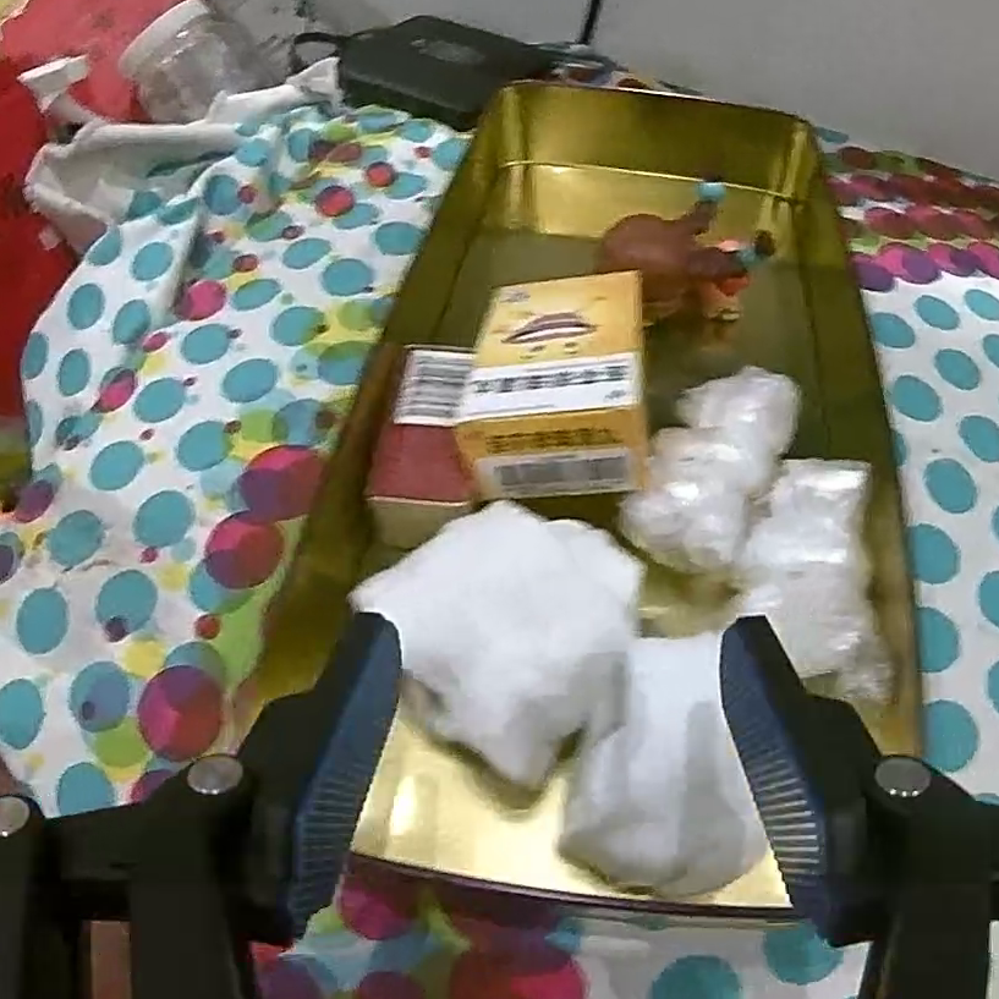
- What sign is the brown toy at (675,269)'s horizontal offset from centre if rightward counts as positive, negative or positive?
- Positive.
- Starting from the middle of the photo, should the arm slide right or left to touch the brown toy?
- Right.
